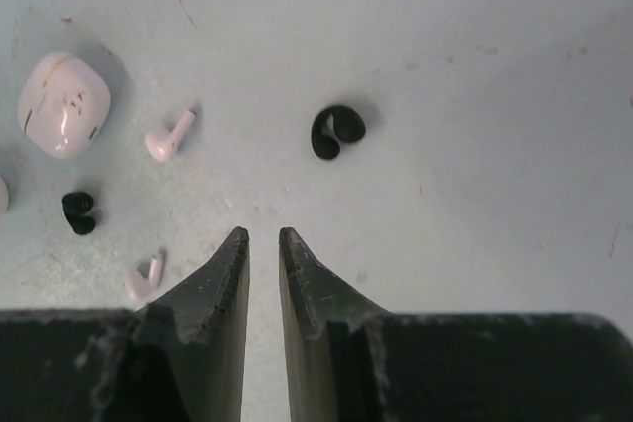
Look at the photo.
Q: Would you be wrong to say the tiny white stemmed plastic earbud at (162,140) is in neither the centre nor the left of the picture? Answer in JSON.
A: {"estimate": "yes"}
Q: To slide the tiny white stemmed plastic earbud at (162,140) horizontally in the image until it touches the small black earbud at (346,123), which way does the tiny white stemmed plastic earbud at (162,140) move, right or left? Answer in JSON.
A: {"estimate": "right"}
